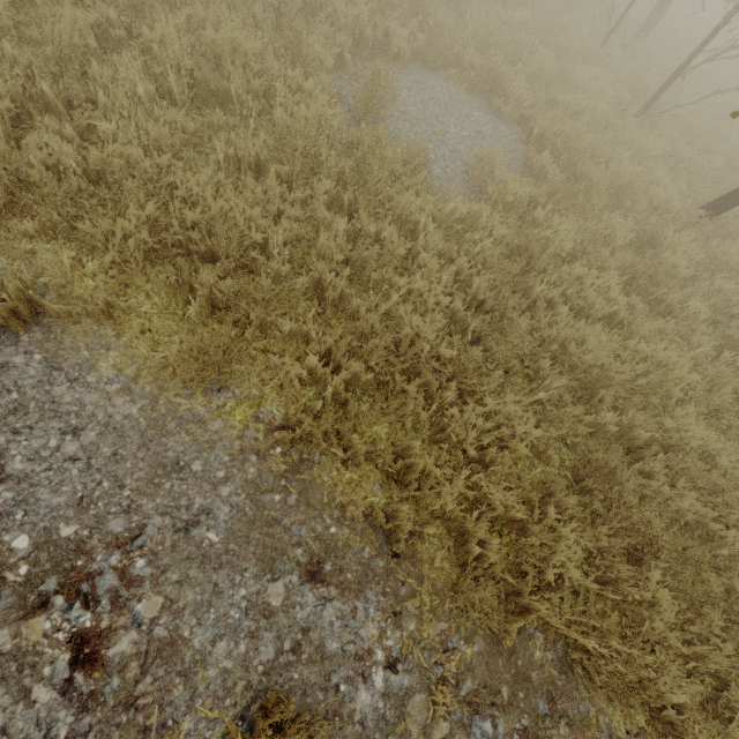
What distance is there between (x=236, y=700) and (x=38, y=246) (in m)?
3.53

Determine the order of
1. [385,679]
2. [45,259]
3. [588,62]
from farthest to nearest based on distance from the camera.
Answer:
[588,62]
[45,259]
[385,679]

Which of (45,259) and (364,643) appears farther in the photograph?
(45,259)

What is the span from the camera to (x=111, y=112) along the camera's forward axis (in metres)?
3.35

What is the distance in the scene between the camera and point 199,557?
94.2 inches

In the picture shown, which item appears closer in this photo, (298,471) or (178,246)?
(298,471)

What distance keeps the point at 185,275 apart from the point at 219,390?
0.97m

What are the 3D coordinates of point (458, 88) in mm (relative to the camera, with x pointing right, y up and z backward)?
(1657, 5205, -6840)

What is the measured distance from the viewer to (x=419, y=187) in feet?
15.1

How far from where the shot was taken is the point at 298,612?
2428 mm

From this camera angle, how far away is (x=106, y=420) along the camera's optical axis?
2578mm

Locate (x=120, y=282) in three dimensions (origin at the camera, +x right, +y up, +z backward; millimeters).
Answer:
(-2068, 724, -3070)

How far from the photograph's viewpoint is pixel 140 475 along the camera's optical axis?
250 centimetres

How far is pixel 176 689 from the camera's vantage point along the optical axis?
2.08m

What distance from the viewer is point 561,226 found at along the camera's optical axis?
462cm

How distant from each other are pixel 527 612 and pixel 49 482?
3.42 meters

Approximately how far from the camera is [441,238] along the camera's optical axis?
4164 millimetres

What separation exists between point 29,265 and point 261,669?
338cm

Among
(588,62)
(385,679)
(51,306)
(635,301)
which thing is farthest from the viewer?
(588,62)

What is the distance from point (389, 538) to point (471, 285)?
2.74 m

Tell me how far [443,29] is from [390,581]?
9.22 meters

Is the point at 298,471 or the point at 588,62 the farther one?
the point at 588,62

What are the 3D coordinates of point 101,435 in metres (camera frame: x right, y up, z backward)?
(-1.84, -0.45, -2.53)
